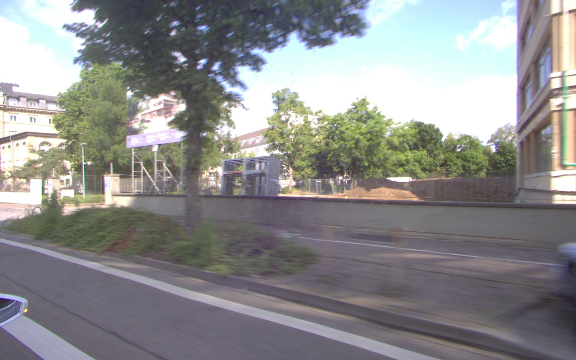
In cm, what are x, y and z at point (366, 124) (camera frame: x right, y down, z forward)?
(936, -712, 3541)

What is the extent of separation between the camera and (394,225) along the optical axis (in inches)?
324

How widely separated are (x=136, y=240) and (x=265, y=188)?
6.31 meters

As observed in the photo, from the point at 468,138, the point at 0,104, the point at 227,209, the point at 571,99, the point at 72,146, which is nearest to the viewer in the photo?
the point at 227,209

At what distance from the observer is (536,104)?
613 inches

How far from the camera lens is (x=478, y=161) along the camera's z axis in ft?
232

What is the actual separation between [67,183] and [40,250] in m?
41.1

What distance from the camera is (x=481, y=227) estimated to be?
23.4ft

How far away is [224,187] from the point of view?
14.2m

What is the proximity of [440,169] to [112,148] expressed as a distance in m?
68.7

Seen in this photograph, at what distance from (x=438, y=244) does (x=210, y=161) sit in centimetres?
2624

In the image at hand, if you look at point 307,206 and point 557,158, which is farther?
point 557,158

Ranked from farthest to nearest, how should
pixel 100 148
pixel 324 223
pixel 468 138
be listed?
pixel 468 138, pixel 100 148, pixel 324 223

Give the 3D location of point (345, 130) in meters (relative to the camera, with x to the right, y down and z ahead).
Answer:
(7.77, -7.13, 39.88)

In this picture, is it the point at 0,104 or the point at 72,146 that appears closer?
the point at 72,146

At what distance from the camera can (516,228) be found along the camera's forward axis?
22.3ft

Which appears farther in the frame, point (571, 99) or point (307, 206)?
point (571, 99)

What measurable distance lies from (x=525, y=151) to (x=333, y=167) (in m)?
31.1

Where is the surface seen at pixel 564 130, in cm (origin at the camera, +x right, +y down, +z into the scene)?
(1233, -234, 1315)

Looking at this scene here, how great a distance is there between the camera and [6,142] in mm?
42797

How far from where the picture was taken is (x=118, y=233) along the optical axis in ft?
24.7

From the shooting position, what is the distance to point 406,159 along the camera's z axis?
6157 cm

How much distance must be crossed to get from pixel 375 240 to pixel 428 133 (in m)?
63.3
